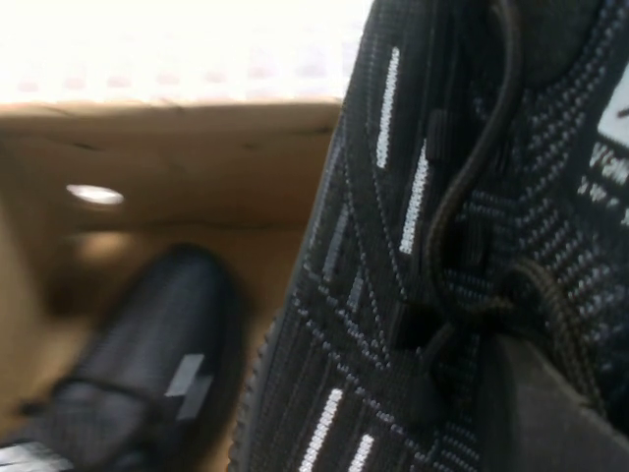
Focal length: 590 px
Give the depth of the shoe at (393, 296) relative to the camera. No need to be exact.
The distance from the camera to the shoe at (393, 296) is 5 inches.

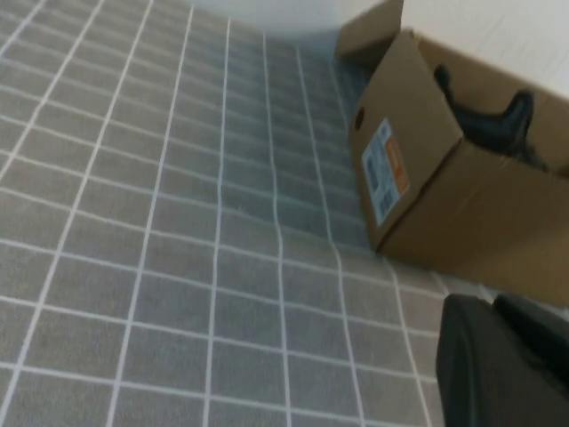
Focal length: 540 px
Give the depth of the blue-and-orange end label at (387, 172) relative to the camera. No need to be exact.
The distance from the camera to the blue-and-orange end label at (387, 172) is 18 inches.

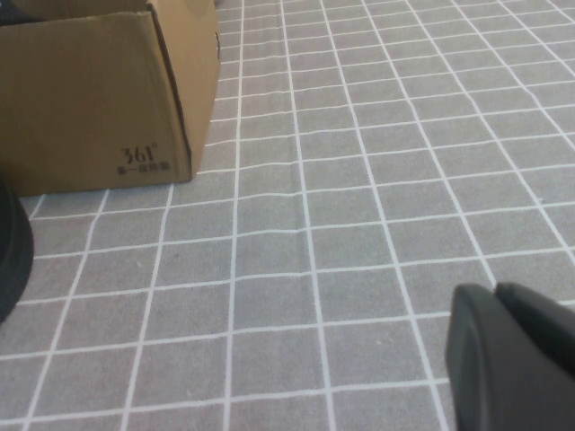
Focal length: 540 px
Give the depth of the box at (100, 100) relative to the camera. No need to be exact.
The distance from the camera to the box at (100, 100) is 13 inches.

